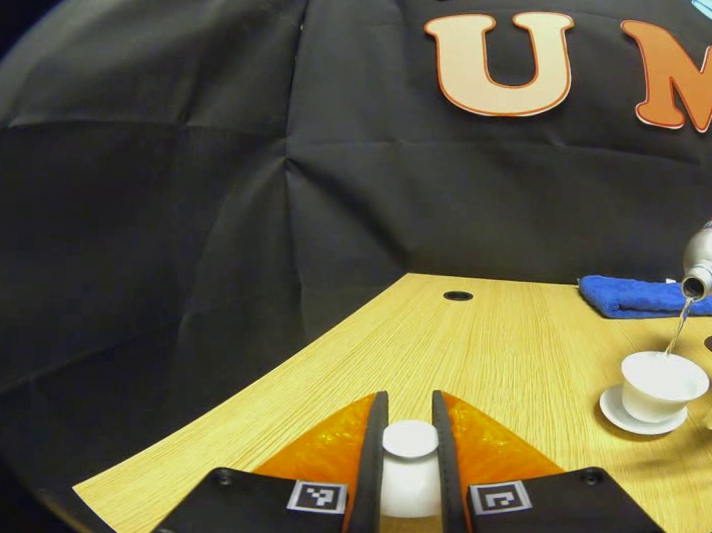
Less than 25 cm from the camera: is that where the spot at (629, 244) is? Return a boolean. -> False
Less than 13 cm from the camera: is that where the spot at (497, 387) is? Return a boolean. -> False
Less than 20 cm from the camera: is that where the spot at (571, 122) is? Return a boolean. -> False
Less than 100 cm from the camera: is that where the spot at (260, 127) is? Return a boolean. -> True
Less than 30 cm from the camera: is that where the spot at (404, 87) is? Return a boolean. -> False
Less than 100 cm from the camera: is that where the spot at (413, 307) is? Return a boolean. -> True
